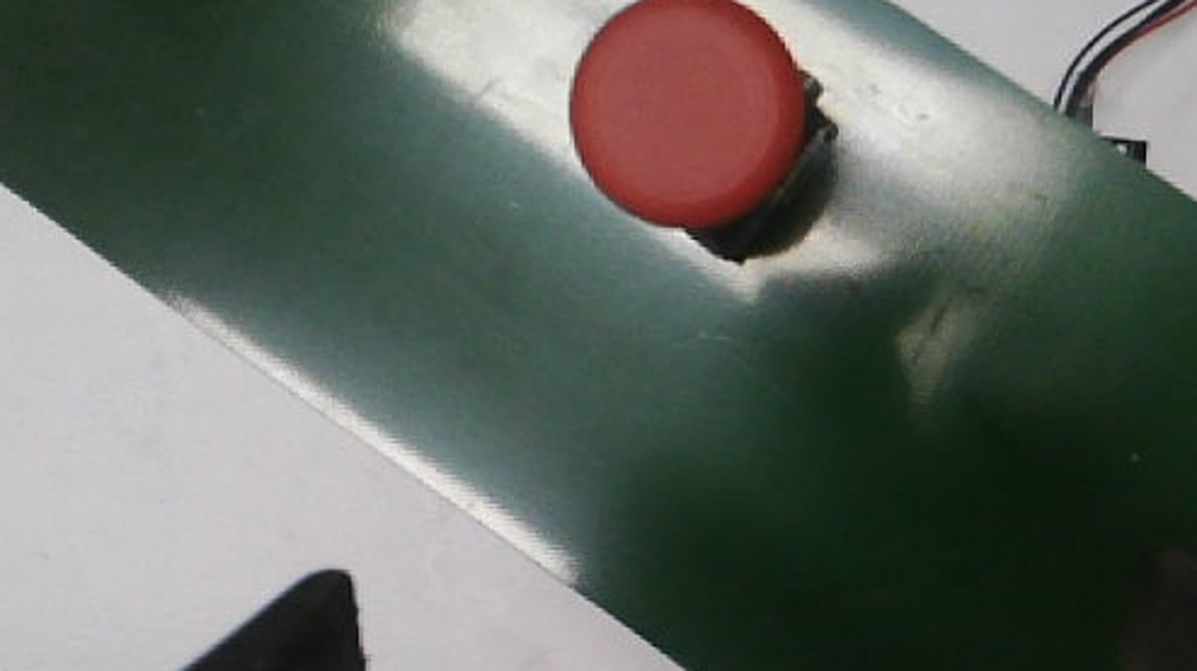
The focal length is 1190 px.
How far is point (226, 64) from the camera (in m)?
0.273
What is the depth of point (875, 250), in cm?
25.6
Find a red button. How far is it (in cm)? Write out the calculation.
Position in the image: (689, 100)
Edge pixels: (604, 27), (769, 192)
Size in pixels = √((769 − 604)² + (192 − 27)²) = 233 px
Physical size ≈ 3.2 cm
Depth = focal length × physical size ÷ size in pixels = 1190 × 3.2 ÷ 233 = 16.3 cm
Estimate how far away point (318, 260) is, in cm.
26.9
